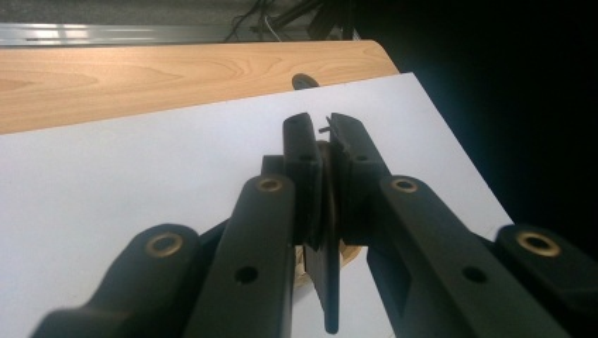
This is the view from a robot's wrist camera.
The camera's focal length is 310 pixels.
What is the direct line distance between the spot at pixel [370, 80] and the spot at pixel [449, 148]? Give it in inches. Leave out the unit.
7.1

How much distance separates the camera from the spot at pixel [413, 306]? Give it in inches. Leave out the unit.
2.4

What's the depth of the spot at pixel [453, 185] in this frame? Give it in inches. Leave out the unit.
19.0

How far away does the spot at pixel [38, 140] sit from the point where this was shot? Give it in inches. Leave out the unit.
9.3

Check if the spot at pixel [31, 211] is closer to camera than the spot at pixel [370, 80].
Yes.

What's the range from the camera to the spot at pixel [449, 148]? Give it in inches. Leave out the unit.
20.6

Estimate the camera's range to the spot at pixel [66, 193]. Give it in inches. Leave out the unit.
9.1

